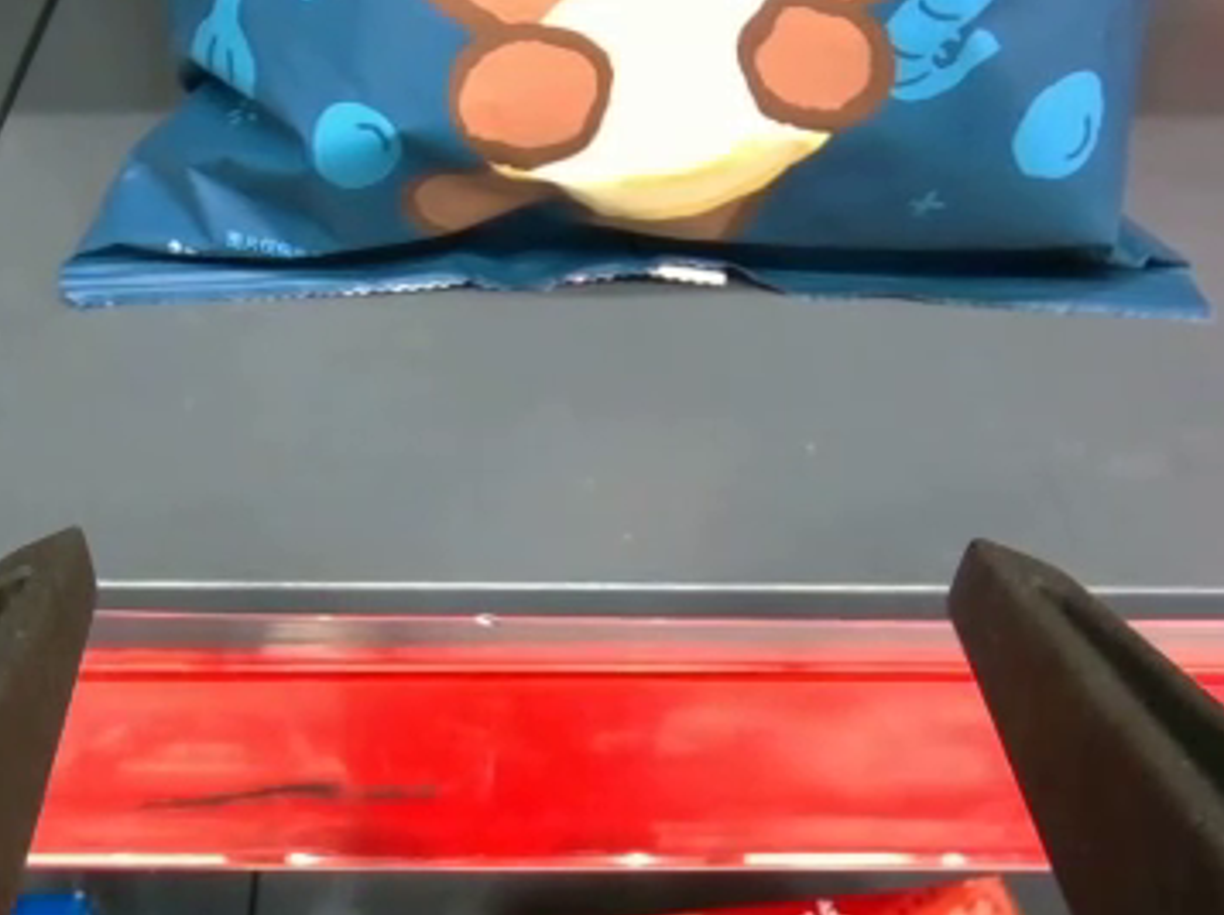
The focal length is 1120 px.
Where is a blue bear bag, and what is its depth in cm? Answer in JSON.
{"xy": [810, 142], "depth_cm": 17.9}
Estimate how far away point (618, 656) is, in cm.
17.1
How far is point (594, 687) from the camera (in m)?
0.17
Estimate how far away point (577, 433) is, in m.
0.19
